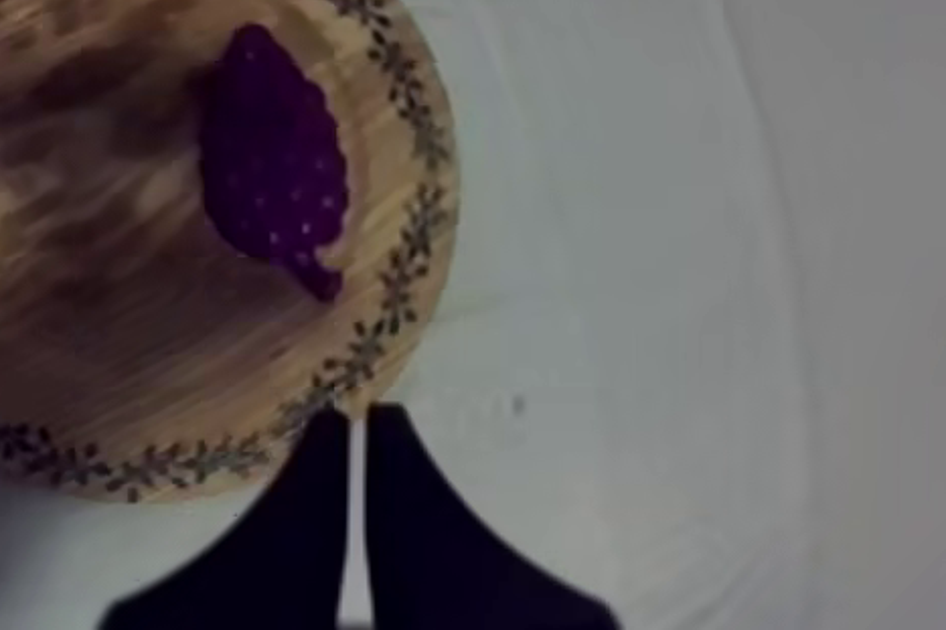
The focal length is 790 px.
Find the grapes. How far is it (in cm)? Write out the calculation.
Position in the image: (272, 169)
Endpoints: (201, 168), (344, 159)
Size in the image = √((344 − 201)² + (168 − 159)²) = 143 px
Physical size ≈ 6.3 cm
Distance = focal length × physical size / size in the image = 790 × 6.3 / 143 = 34.8 cm
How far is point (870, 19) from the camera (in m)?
0.43
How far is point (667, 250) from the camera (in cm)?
46.4
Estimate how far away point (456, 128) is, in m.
0.41
